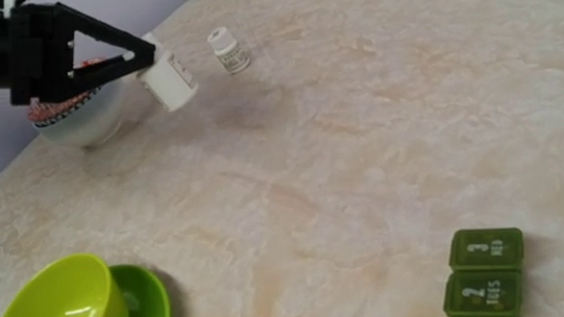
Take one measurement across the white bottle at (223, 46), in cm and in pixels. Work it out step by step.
Real span ≈ 5.5 cm
Opposite edges: (212, 32), (243, 69)
Span in the image = √((243 - 212)² + (69 - 32)²) = 48 px
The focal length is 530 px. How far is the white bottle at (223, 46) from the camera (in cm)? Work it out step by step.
Distance from the camera = focal length × real span / span in the image = 530 × 5.5 / 48 = 60.7 cm
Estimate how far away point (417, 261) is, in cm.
33.7
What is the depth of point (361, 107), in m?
0.470
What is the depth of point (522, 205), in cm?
33.5
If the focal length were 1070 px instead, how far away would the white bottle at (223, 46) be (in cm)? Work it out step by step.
Distance from the camera = focal length × real span / span in the image = 1070 × 5.5 / 48 = 122.6 cm
